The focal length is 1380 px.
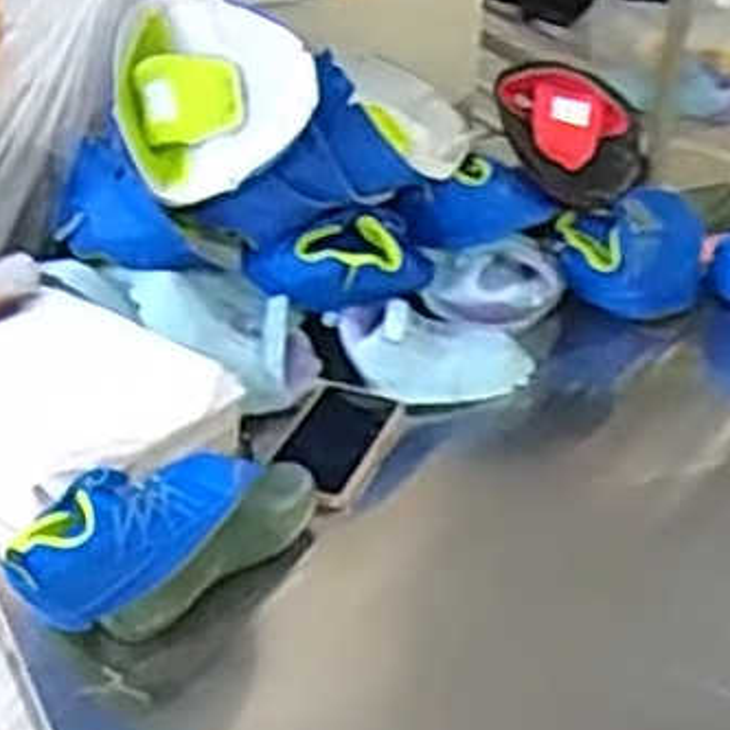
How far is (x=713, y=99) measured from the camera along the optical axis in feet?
5.561

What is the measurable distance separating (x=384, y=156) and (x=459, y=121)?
200 mm

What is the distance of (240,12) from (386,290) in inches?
10.78

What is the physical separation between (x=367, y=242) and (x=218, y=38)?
22.6cm

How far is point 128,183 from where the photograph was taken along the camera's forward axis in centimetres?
118.1

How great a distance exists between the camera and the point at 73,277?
1.169 meters

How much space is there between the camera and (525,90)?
133.3cm

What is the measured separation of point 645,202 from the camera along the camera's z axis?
134.3 centimetres

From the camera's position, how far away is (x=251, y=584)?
3.406 ft

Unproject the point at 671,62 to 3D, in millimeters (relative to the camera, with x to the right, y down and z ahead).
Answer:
(369, -364, 1657)

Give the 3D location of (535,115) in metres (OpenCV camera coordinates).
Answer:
(0.165, -0.241, 1.331)

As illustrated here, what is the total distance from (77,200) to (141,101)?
0.340 ft

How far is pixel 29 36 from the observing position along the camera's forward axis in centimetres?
116.2

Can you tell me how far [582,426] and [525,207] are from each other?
250 millimetres

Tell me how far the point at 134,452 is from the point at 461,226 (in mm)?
434

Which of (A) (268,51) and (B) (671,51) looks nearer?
(A) (268,51)

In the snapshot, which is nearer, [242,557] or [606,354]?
[242,557]

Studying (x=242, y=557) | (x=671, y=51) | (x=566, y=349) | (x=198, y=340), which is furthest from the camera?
(x=671, y=51)

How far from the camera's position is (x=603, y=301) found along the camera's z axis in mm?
1348

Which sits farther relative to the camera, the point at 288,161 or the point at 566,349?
the point at 566,349

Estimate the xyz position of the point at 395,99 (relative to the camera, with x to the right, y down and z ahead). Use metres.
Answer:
(0.031, -0.265, 1.377)

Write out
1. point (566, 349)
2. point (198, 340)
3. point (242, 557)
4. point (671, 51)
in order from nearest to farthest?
point (242, 557) → point (198, 340) → point (566, 349) → point (671, 51)

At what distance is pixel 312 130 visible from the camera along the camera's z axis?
46.67 inches
